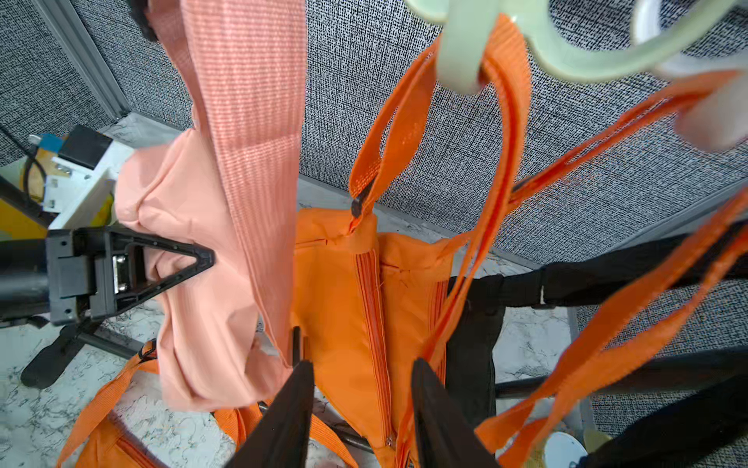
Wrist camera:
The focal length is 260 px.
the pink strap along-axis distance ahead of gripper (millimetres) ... 39
